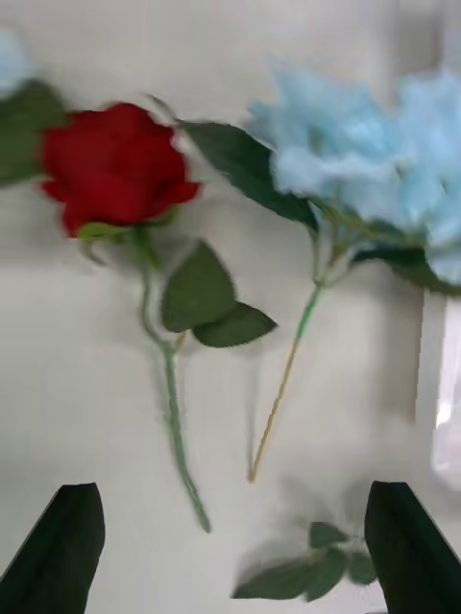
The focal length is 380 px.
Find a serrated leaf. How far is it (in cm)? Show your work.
Position in the image: (242, 322)
Edges: (205, 345), (262, 312)
Size in pixels = sqrt((262 - 205)**2 + (345 - 312)**2) = 66 px
True size ~ 4.1 cm
Depth = focal length * true size / size in pixels = 380 * 4.1 / 66 = 23.6 cm
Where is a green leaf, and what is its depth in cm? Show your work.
Position in the image: (201, 289)
Edges: (161, 313), (225, 270)
Size in pixels = sqrt((225 - 161)**2 + (313 - 270)**2) = 77 px
True size ~ 4.2 cm
Depth = focal length * true size / size in pixels = 380 * 4.2 / 77 = 20.7 cm
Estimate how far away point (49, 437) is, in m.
0.282
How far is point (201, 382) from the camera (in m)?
0.283
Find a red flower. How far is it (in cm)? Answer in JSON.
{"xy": [122, 165], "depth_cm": 19.1}
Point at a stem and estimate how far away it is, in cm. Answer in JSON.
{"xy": [314, 297], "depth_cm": 27.3}
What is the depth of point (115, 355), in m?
0.273
